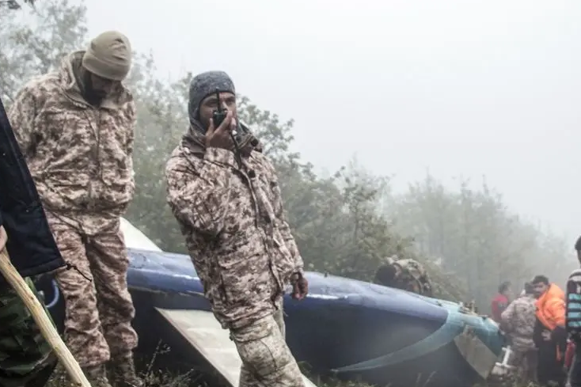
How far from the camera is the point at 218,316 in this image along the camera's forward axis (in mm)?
3552

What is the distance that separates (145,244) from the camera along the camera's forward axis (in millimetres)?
6736

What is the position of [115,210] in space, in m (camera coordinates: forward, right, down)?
(4.01, -1.03, 0.10)

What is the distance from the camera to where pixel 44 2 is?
20.8m

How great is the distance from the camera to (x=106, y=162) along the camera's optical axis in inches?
155

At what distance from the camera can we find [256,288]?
3.53 meters

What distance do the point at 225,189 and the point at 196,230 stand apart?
263 millimetres

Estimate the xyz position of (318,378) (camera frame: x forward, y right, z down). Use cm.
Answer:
(602, 26, 166)

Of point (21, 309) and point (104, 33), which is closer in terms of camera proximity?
point (21, 309)

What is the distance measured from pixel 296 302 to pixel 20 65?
39.5 ft

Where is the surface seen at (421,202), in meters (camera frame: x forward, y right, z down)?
(30.72, 6.13, 0.40)

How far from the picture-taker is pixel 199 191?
136 inches

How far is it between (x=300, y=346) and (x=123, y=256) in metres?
2.51

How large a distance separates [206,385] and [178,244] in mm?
5509

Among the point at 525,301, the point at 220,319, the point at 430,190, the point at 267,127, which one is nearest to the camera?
the point at 220,319

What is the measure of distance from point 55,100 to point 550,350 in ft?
23.0

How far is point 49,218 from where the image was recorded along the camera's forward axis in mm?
3723

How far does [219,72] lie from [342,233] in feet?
26.7

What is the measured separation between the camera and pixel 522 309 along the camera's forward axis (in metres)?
10.2

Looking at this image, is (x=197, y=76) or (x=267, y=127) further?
(x=267, y=127)

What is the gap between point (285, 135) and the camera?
12619 mm

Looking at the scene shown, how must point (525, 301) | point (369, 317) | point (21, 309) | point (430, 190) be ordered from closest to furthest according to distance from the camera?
point (21, 309), point (369, 317), point (525, 301), point (430, 190)
